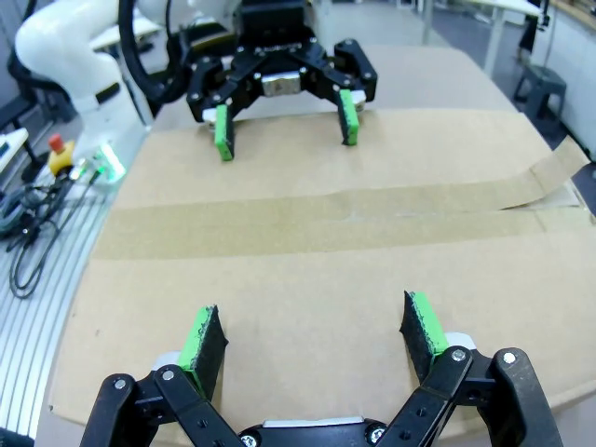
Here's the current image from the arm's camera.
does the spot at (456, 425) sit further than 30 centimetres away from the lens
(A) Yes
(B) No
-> (B)
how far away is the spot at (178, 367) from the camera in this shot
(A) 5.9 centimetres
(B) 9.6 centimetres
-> (B)
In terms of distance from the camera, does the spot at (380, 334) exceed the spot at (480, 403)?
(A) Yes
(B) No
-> (A)
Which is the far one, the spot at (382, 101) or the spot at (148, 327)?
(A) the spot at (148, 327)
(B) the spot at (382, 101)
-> (B)
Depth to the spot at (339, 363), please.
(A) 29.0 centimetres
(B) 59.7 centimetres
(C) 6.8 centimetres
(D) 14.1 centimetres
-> (D)
